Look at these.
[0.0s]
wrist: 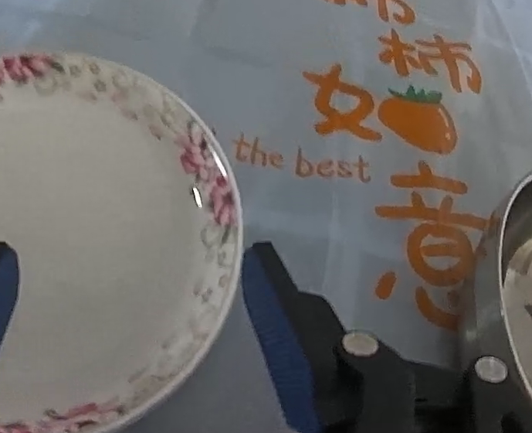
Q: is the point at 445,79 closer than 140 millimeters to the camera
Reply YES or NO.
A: NO.
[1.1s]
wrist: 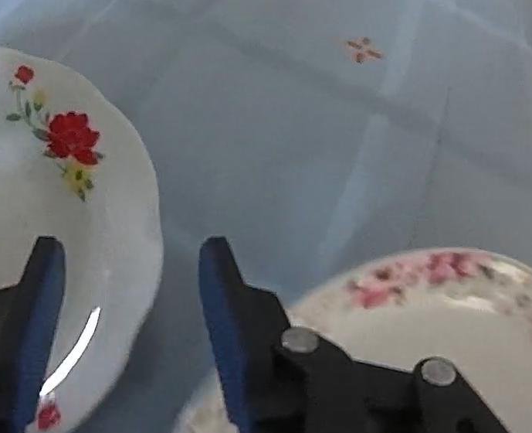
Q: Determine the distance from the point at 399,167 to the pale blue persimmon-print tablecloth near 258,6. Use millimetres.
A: 114 millimeters.
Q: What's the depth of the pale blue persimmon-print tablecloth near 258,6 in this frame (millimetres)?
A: 238 millimeters.
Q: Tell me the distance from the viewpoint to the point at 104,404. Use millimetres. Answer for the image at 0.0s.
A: 142 millimeters.
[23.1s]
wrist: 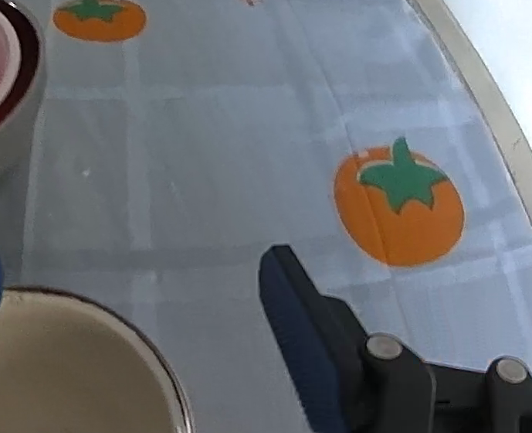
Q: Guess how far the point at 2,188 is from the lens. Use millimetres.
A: 206 millimeters.
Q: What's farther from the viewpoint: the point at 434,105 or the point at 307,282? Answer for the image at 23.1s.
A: The point at 434,105.
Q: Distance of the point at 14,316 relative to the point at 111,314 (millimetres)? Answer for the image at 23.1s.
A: 34 millimeters.
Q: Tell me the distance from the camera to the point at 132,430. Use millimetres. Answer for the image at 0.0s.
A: 161 millimeters.
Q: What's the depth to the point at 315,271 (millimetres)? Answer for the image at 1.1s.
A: 181 millimeters.
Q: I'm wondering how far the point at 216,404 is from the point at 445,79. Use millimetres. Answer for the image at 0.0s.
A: 253 millimeters.
